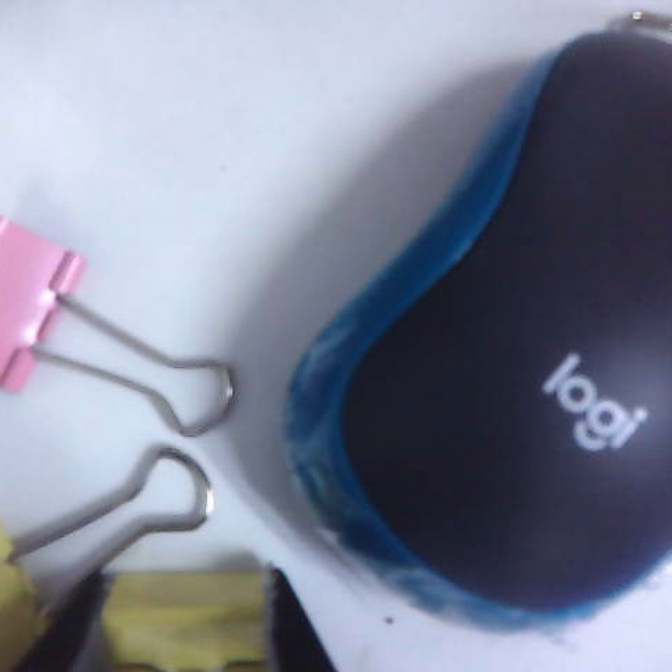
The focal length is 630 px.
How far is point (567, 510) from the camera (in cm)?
7.3
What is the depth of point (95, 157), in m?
0.112
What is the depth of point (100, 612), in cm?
8.8
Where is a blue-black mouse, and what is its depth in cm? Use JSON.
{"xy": [487, 419], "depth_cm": 7.5}
